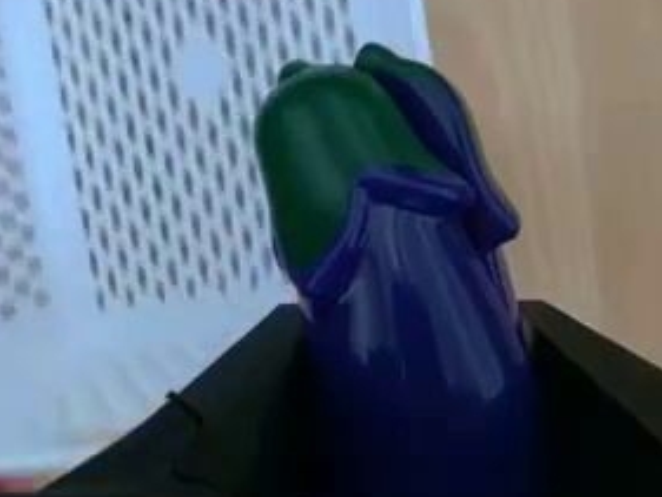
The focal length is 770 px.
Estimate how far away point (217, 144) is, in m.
0.23
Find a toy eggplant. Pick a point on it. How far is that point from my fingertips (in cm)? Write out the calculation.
Where the fingertips would meet: at (413, 333), depth ≈ 10.9 cm
Toy eggplant: at (394, 220), depth ≈ 6.9 cm
Forward = object depth − fingertip depth = 6.9 − 10.9 = -4.0 cm
Right of the fingertips ≈ -0.6 cm
Down from the fingertips ≈ -1.7 cm
Straight-line distance = √(forward² + right² + down²) = √((-4.0)² + (-0.6)² + (-1.7)²) = 4.4 cm
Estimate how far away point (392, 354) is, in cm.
6.7
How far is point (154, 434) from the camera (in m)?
0.07
